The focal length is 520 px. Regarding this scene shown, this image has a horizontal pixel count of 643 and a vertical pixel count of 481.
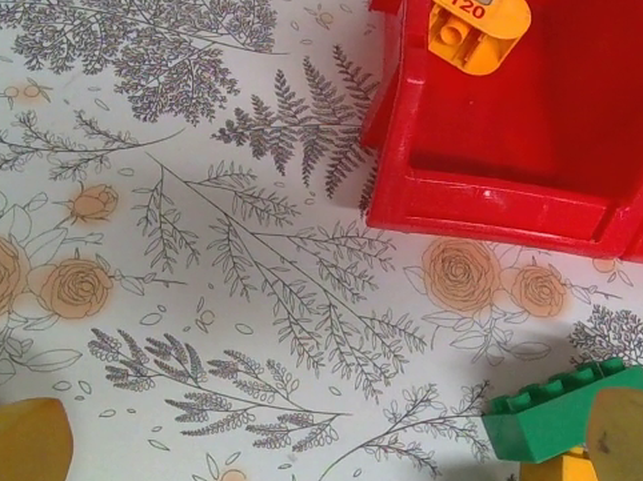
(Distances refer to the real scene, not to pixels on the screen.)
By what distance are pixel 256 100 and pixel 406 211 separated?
0.335ft

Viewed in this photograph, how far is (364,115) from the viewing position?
0.262m

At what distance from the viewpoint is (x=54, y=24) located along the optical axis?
0.261m

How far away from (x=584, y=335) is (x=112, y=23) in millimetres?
287

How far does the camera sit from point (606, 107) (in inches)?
9.68

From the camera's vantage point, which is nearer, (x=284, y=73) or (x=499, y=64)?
(x=284, y=73)

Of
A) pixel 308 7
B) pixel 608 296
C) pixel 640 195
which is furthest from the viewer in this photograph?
pixel 308 7

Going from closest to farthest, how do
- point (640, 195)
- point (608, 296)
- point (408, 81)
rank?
point (408, 81) → point (640, 195) → point (608, 296)

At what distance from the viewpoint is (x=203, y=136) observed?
0.255 meters

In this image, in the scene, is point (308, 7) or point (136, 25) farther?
point (308, 7)

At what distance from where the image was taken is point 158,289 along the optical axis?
0.227 metres

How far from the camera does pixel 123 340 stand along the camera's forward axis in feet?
0.714

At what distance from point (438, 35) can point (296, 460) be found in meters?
0.229

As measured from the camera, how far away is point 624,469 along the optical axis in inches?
3.33

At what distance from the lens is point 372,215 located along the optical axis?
8.76 inches

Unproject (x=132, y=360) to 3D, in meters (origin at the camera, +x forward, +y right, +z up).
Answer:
(0.216, -0.078, -0.050)

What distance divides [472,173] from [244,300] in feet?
0.440

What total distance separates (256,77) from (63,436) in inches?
8.45

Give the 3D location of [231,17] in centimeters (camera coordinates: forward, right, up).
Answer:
(28.1, -4.9, 12.2)

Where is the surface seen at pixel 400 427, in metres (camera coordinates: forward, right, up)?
(0.225, 0.034, -0.080)

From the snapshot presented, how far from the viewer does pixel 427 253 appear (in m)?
0.254

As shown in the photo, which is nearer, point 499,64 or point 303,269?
point 303,269

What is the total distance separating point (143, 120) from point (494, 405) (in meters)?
0.210
